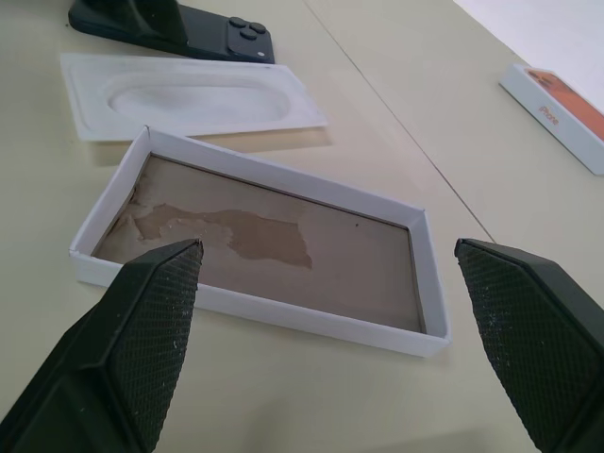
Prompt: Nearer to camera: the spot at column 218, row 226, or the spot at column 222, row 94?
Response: the spot at column 218, row 226

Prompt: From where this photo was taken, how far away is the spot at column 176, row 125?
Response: 247mm

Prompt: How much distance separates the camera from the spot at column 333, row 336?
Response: 188mm

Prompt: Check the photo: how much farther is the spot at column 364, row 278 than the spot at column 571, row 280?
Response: 153mm

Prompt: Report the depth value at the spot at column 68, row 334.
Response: 59mm

